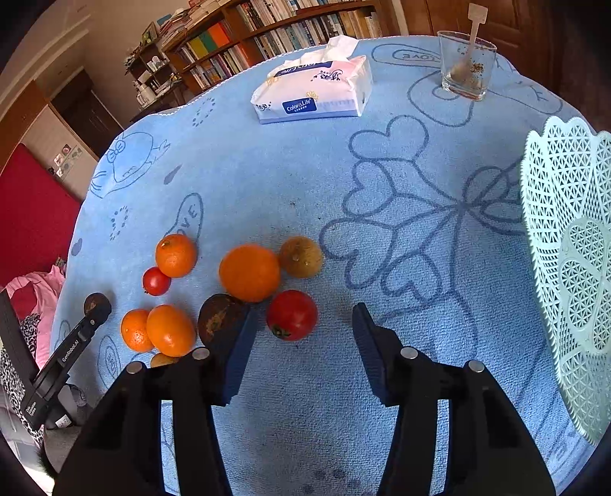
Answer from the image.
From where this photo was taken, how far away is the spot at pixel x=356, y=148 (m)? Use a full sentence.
The distance between the lens and the spot at pixel x=356, y=148 is 0.185 meters.

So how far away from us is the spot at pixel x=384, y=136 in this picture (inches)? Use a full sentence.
The spot at pixel x=384, y=136 lies at roughly 7.1 inches from the camera.

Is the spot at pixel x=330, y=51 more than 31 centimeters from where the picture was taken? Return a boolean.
False

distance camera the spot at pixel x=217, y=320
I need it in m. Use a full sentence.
Measured from the camera, the spot at pixel x=217, y=320 is 0.135 meters away.

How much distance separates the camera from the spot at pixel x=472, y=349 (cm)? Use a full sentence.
In this image, the depth of the spot at pixel x=472, y=349 is roughly 9.3 centimeters.

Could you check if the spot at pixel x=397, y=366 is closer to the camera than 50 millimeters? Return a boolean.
False

